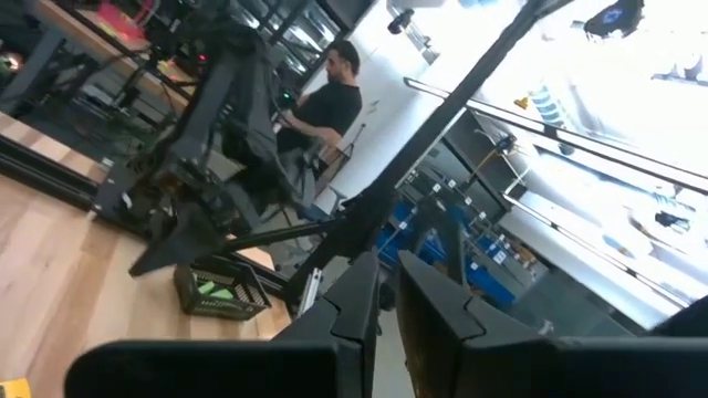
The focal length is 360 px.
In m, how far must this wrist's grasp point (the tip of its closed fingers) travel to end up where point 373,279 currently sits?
0.026

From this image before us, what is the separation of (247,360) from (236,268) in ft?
2.334

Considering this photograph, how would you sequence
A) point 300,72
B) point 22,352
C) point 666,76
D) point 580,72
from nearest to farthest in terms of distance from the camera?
point 22,352, point 666,76, point 580,72, point 300,72

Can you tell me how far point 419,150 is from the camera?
75.5cm

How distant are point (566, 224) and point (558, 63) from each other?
8.183 ft

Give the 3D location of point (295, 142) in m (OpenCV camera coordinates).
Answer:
(-0.377, -0.377, 2.234)

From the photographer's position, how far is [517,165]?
201.94 inches

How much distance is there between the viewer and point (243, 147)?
1.552 ft

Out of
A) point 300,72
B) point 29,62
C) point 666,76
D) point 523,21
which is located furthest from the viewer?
point 300,72

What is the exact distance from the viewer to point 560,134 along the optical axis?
273.3 centimetres

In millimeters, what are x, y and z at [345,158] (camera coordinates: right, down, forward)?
(-143, -585, 4781)

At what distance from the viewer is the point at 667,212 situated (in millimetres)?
3337

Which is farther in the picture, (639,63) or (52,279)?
(639,63)

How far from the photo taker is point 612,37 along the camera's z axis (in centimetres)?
228.4

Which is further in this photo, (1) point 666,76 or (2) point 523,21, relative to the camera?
(1) point 666,76

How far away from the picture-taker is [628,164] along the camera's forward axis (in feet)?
7.524

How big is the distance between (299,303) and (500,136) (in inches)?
195.96

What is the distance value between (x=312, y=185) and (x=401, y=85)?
443.0 centimetres

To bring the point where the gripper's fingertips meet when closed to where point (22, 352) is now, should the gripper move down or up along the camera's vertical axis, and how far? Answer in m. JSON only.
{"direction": "down", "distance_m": 0.127}

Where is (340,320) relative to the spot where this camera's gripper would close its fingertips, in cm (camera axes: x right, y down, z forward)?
(-1.3, 0.2, -4.5)

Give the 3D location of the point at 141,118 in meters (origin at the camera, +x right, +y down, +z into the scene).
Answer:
(-1.661, -0.646, 2.743)

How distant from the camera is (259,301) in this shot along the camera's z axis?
2.155 ft

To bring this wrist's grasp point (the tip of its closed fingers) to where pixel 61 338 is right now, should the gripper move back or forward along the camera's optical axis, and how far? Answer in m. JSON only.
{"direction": "forward", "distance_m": 0.274}

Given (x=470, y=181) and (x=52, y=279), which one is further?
(x=470, y=181)

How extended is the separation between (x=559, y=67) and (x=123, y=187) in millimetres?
3627

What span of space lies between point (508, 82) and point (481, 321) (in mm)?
3685

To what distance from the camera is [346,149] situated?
4.775 meters
